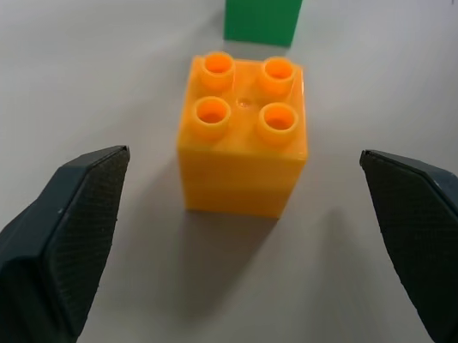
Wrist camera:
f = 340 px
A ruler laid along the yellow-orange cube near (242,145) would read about 2 inches.
